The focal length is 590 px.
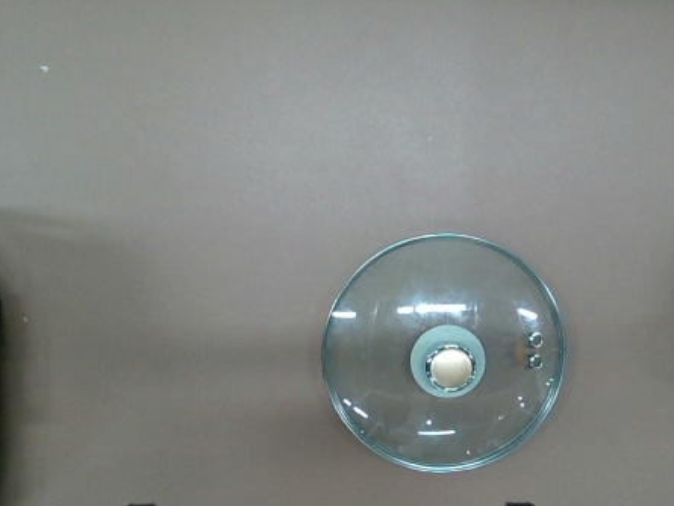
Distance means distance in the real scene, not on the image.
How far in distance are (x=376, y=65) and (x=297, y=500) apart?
43.5 centimetres

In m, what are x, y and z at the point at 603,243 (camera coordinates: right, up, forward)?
(0.256, 0.009, 0.551)

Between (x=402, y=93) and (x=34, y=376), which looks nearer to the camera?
(x=402, y=93)

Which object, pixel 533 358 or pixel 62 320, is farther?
pixel 62 320

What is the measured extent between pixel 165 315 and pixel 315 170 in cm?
20.6

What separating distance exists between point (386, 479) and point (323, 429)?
8.3 centimetres

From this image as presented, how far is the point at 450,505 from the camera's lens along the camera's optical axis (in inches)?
22.70

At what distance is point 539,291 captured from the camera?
0.557m

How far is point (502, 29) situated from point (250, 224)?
0.297 meters

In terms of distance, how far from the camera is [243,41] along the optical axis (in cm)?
56.6

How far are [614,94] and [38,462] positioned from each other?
676 mm

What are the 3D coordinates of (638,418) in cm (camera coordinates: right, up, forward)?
(30.1, -16.5, 55.8)

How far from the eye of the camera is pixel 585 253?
0.553m

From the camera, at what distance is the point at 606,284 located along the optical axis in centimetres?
55.3

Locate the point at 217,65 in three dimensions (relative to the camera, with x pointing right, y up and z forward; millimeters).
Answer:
(-111, 174, 569)

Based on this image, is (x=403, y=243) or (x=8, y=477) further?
(x=8, y=477)

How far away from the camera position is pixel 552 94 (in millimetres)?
547

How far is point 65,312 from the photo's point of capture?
59.3 centimetres

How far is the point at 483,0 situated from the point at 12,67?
446mm

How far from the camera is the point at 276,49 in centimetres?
56.4

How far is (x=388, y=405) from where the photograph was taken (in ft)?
1.886
